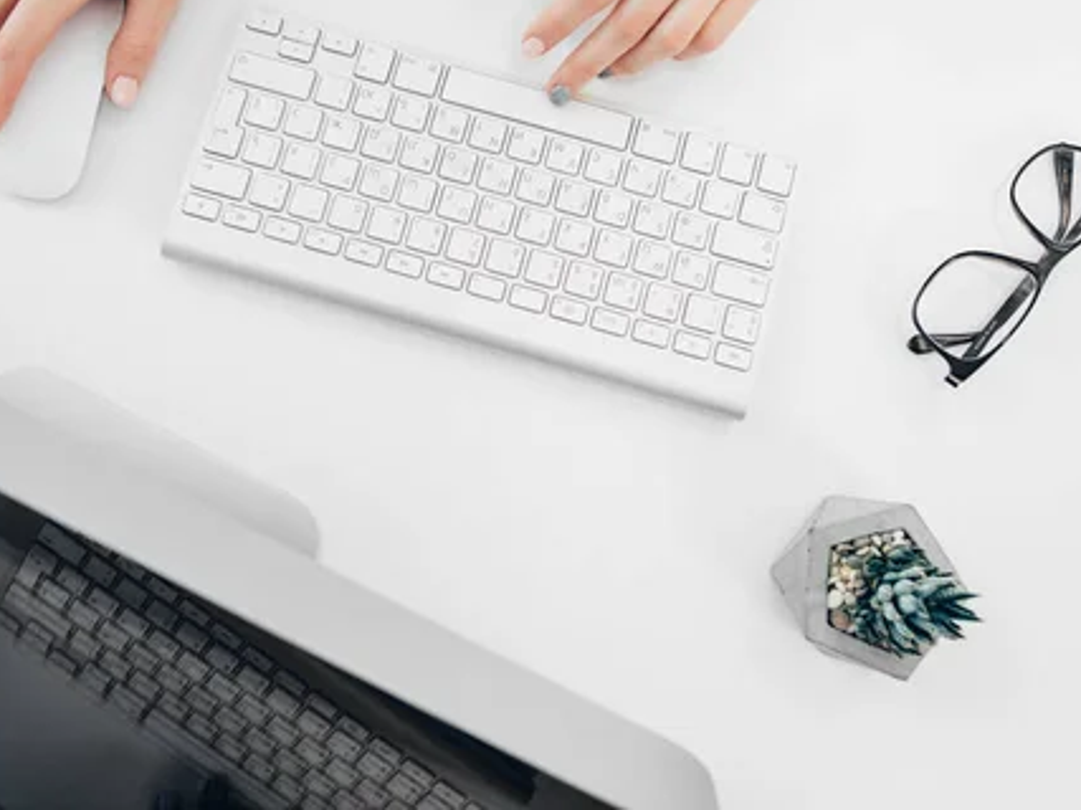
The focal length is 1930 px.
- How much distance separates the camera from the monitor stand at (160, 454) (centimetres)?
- 87.9 cm
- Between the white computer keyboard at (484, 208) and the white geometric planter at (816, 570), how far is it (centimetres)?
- 22.8 cm
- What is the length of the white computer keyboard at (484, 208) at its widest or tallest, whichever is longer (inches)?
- 10.9 in
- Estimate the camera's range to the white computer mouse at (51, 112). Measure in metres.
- 0.918 m
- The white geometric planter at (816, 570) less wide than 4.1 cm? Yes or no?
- no
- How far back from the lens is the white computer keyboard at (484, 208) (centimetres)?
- 91.7 cm
